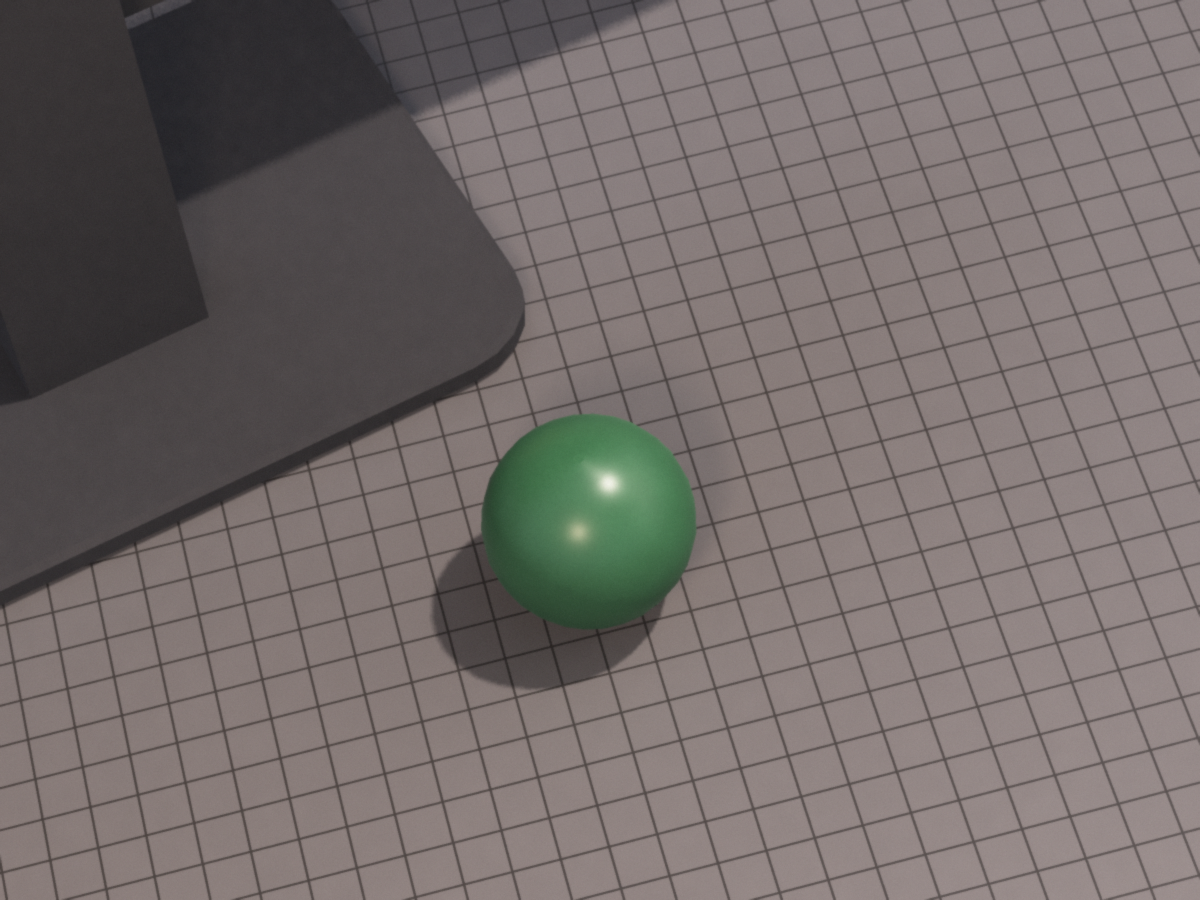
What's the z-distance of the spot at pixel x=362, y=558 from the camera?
105.6 cm.
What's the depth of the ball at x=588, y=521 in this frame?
99.3 cm.
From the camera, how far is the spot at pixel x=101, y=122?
102.0 cm.
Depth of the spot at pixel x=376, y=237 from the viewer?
110.9 cm.
